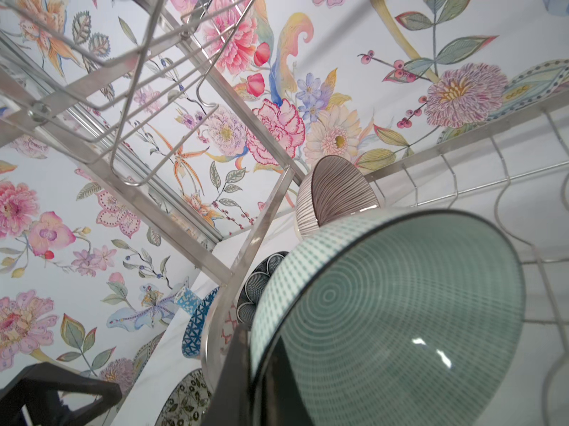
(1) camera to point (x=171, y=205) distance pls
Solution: Looks like 76.9 centimeters.
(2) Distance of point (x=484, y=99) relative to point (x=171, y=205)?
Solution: I get 78.5 centimeters.
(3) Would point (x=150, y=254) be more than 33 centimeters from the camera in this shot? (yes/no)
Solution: yes
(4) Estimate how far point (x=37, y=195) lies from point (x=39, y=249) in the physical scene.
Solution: Somewhere around 13.1 centimeters.
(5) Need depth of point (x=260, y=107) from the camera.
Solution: 48.0 centimeters.
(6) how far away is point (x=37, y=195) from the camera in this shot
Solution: The camera is 52.7 centimeters from point (x=37, y=195).
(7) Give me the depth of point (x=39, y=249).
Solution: Its depth is about 51.0 centimeters.
